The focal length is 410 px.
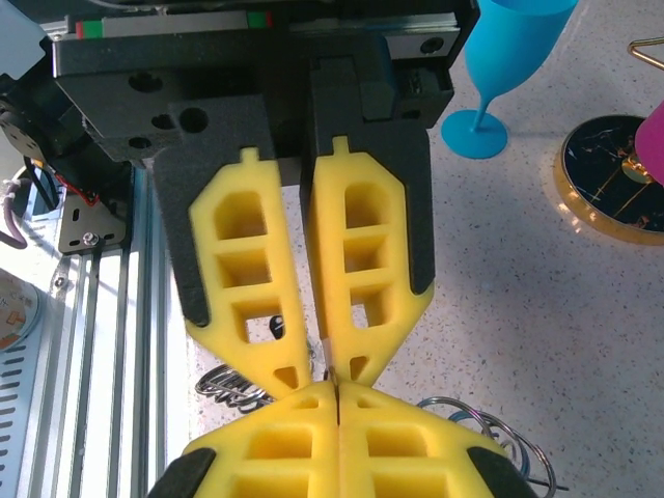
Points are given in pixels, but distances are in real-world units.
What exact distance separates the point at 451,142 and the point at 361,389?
1.400 feet

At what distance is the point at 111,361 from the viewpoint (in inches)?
14.25

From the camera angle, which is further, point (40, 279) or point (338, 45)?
point (40, 279)

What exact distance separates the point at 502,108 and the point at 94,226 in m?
0.480

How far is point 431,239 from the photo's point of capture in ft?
0.317

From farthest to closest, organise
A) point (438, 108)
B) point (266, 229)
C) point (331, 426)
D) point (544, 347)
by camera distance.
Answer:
point (544, 347) → point (438, 108) → point (266, 229) → point (331, 426)

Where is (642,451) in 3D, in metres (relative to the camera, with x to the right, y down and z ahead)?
(0.239, 0.154, 0.312)

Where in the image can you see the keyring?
(488,430)

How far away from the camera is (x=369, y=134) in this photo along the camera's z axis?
92 mm

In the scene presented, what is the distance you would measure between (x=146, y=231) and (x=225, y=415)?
21.1 cm

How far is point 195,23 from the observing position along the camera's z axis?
8.6cm

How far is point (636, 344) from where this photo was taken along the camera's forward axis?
349 mm

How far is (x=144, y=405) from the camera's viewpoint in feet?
1.130

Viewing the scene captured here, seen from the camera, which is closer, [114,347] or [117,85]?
[117,85]

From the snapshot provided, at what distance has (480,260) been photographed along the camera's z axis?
0.393 meters

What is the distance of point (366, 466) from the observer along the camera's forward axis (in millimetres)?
58

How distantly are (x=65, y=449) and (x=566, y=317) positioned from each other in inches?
17.42

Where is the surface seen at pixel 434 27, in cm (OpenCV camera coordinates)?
(2.5, -5.7, 10.1)
